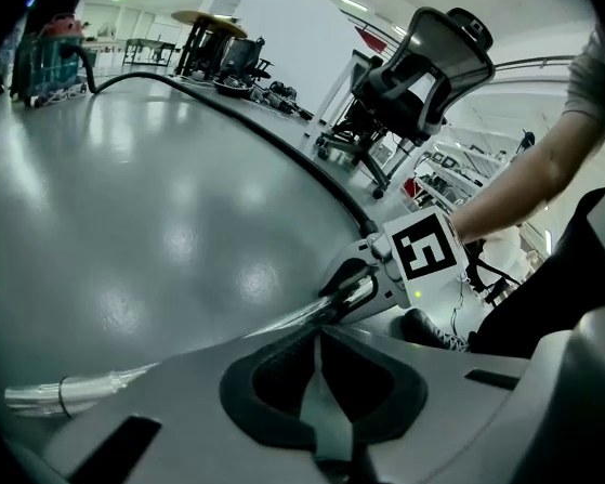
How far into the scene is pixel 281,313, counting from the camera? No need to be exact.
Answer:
24 cm
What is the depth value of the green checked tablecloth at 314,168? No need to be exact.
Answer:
Green checked tablecloth not found
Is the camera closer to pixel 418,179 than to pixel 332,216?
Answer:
Nope
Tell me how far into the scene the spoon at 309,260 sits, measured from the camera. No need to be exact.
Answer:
Not found
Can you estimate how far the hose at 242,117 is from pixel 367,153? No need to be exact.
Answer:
76 cm
